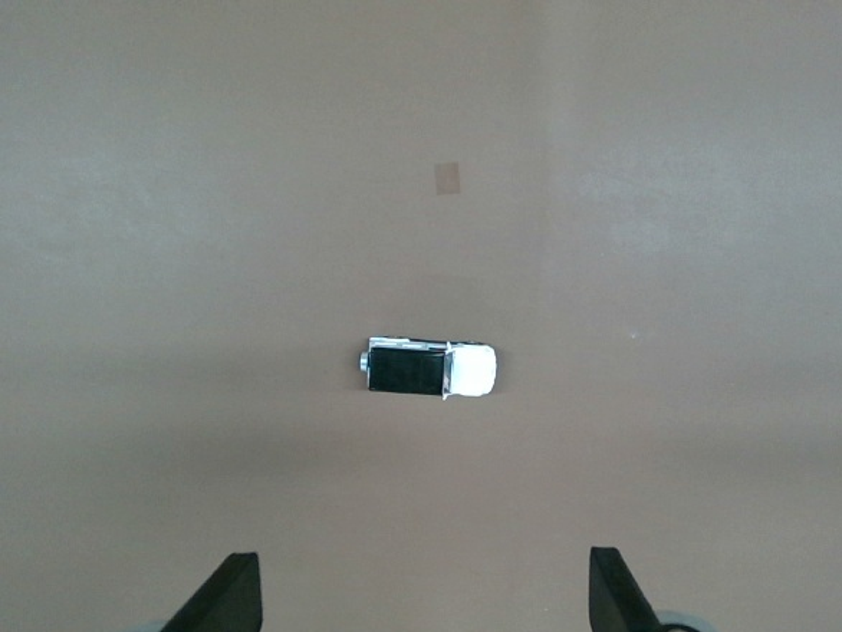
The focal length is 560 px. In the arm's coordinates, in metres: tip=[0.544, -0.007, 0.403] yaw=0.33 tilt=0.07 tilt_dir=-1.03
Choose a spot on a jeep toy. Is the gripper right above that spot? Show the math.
Jeep toy: pixel (427, 369)
Spot straight below the gripper: (447, 355)
Offset right in the image ~ -0.019 m
Offset up in the image ~ -0.012 m
Image right, in the arm's axes = (cos(yaw), sin(yaw)) = (cos(0.33), sin(0.33)) = (0.946, 0.324)
Image up, in the arm's axes = (-sin(yaw), cos(yaw)) = (-0.324, 0.946)
Move = offset right * image right + offset up * image up = -0.019 * (0.946, 0.324) + (-0.012) * (-0.324, 0.946) = (-0.014, -0.018) m
Goal = tip + move = (0.544, -0.007) + (-0.014, -0.018) = (0.530, -0.025) m
Length of the move = sqrt((-0.014)**2 + (-0.018)**2) = 0.023 m
Lined up (within 0.02 m)? 0.023 >= 0.02, so no
